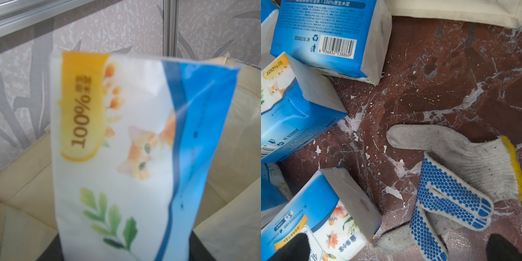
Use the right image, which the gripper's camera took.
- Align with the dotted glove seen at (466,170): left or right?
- Right
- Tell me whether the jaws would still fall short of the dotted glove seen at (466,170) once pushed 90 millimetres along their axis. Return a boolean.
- True
